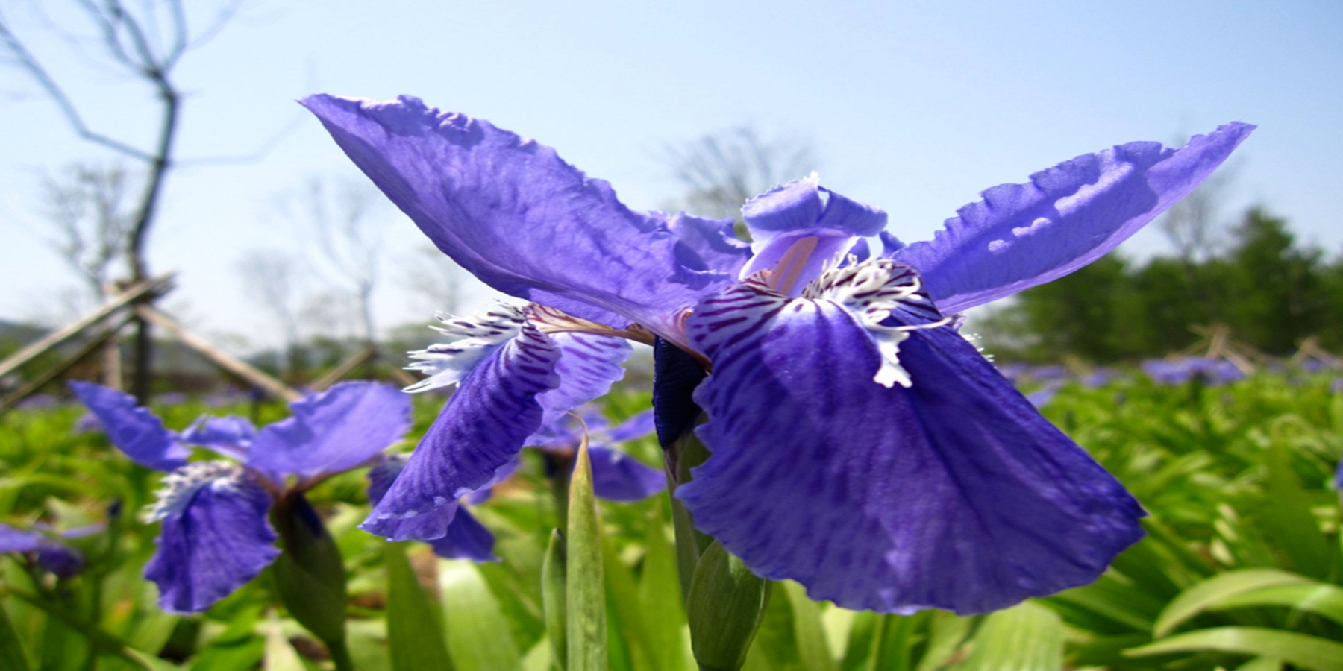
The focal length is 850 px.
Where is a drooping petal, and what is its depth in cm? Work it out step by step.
Pixel: (886, 464)
Endpoints: (697, 392), (1112, 557)
Span in the image = √((1112 − 697)² + (557 − 392)²) = 447 px
Real span ≈ 5.0 cm
Distance from the camera = focal length × real span ÷ span in the image = 850 × 5.0 ÷ 447 = 9.5 cm
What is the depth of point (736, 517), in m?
0.095
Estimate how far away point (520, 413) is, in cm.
11.7
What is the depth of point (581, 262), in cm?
11.0
